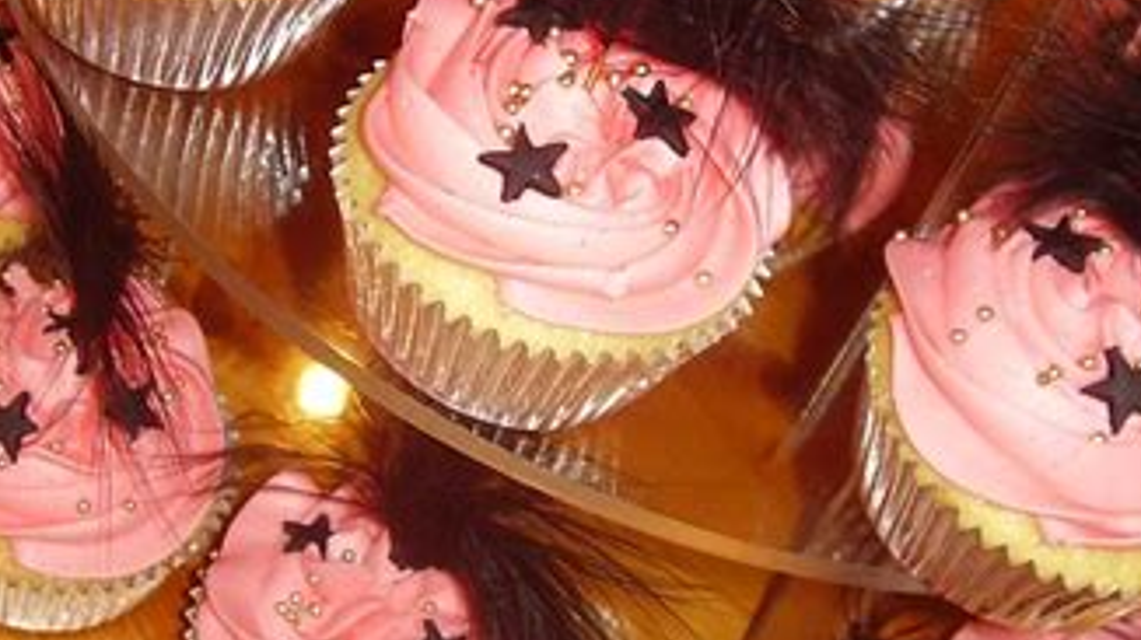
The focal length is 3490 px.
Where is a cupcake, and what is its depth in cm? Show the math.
Position in the image: (547, 211)
Endpoints: (344, 113), (750, 306)
Span in pixels = sqrt((750 - 344)^2 + (306 - 113)^2) = 450 px
Physical span ≈ 7.1 cm
Depth = focal length * physical span / span in pixels = 3490 * 7.1 / 450 = 55.1 cm
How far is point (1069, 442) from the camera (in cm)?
54.8
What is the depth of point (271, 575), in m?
0.649
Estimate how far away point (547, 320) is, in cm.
55.0
